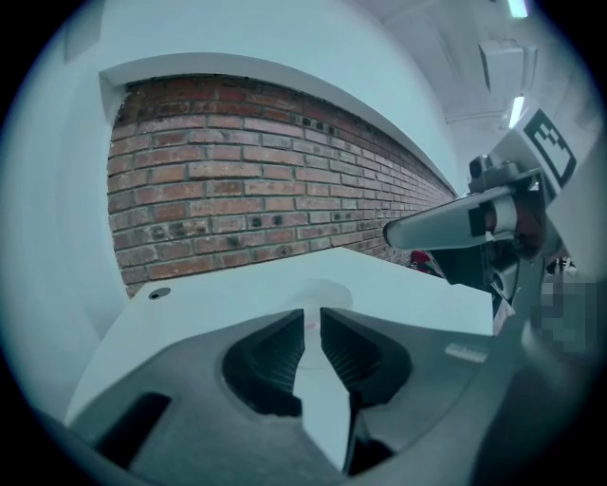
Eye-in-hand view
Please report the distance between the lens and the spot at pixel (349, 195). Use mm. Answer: 674 millimetres
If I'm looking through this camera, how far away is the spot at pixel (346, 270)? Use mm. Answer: 441 millimetres
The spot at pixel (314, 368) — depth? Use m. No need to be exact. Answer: 0.15 metres
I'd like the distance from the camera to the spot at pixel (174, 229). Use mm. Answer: 347 millimetres
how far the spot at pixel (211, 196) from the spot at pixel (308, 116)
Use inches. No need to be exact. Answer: 20 inches
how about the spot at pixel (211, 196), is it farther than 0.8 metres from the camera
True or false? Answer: false
